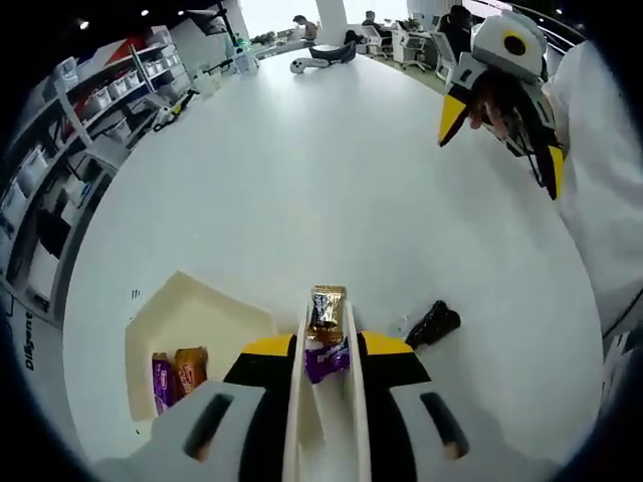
Is the surface at [426, 312] in front of the surface at [157, 170], as seen from the camera?
[1] No [2] Yes
[2] Yes
Need depth of the surface at [249, 282] from the camera.
[1] 10 cm [2] 18 cm [3] 5 cm
[2] 18 cm
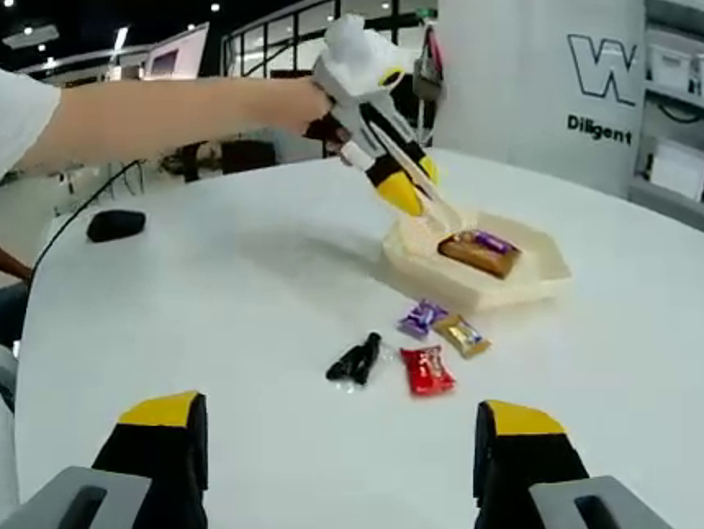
Is the surface at [411, 36] in front of the surface at [531, 120], as seen from the camera?
[1] No [2] Yes
[1] No
Need depth of the surface at [126, 54] from the camera.
[1] 516 cm [2] 366 cm
[2] 366 cm
